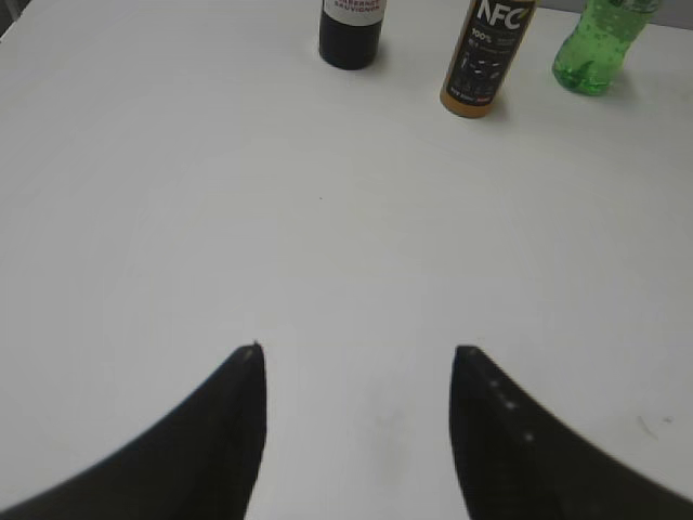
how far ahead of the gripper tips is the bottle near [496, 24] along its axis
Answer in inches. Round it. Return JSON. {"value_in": 15}
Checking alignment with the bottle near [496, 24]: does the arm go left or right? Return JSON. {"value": "right"}
